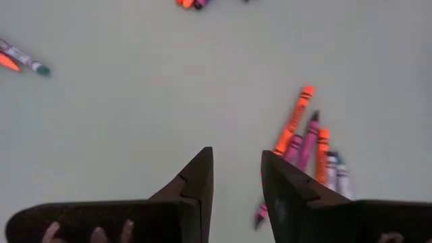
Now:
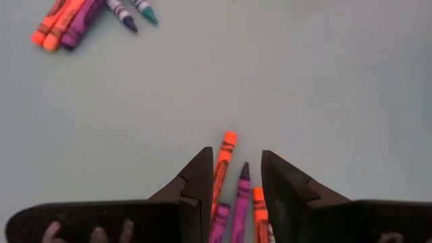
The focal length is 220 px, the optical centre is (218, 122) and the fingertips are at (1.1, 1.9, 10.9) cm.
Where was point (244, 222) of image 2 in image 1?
[311, 150]
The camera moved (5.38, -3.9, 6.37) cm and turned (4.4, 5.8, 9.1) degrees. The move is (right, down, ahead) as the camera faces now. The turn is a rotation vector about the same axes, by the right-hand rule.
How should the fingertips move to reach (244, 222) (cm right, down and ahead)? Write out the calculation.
Match in image 1: (311, 150)
Lens distortion: small
Without the rotation = (311, 150) rotated by (-4.4, -5.8, -9.1) degrees = (291, 153)
Parallax in y = 153 - 222 = -69 px
Pixels from centre = 153 - 122 = 31 px
Depth = (focal length * move down - pixels from centre * move ahead) / parallax = (220 * (-3.9) - 31 * 6.37) / (-69) = (-858 - 197.47) / (-69) = -1055.47 / (-69) = 15.3 cm
Right of the camera = (x - centre x) * depth / focal length = (244 - 218) * 15.3 / 220 = 1.8 cm
Down from the camera = (y - centre y) * depth / focal length = (222 - 122) * 15.3 / 220 = 7.0 cm
From the fingertips = (right, down, depth) - fingertips = (1.8, 7.0, 15.3) - (1.1, 1.9, 10.9) = (0.7, 5.1, 4.4) cm
If I closed now, would that point be between the fingertips? no
